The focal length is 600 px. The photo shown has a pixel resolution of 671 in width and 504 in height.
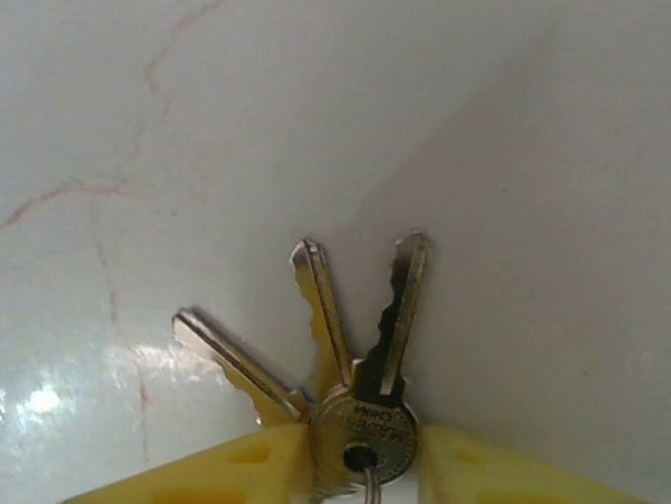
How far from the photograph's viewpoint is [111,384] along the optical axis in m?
0.10

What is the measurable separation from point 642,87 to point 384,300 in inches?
1.71

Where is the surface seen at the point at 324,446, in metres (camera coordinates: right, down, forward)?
(-0.002, 0.030, 0.093)

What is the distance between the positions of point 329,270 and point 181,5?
4.1 cm

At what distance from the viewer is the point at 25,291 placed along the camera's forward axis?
0.312 ft

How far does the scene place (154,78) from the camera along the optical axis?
81mm

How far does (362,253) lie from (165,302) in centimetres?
3.2

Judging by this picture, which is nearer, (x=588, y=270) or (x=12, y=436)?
(x=588, y=270)

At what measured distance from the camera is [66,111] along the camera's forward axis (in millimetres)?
84

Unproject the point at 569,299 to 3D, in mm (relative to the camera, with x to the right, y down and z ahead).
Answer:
(32, 7, 82)

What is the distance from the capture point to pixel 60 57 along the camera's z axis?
8.2 cm

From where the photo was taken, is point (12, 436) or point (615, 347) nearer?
point (615, 347)

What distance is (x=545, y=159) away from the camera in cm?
7.6

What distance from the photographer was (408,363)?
0.09 metres

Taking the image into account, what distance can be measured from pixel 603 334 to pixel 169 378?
66mm

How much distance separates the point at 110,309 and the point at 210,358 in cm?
1.7

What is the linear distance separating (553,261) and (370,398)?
0.03 meters

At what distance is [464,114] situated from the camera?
0.249ft

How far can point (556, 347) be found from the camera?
0.276ft

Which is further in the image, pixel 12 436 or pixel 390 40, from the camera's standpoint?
pixel 12 436

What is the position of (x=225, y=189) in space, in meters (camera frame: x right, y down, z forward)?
(-0.015, -0.009, 0.084)
